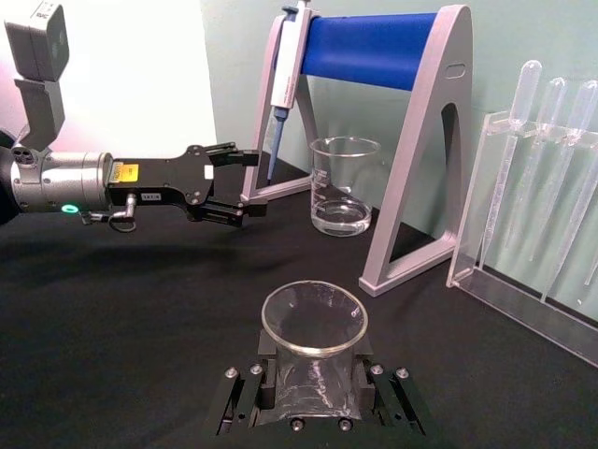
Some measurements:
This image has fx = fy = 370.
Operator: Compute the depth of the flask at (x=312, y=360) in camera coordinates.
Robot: 14.0 cm
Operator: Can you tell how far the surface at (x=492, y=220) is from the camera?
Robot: 36.5 cm
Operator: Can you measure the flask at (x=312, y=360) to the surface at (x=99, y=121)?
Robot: 94.3 cm
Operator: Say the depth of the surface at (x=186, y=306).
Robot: 37.6 cm
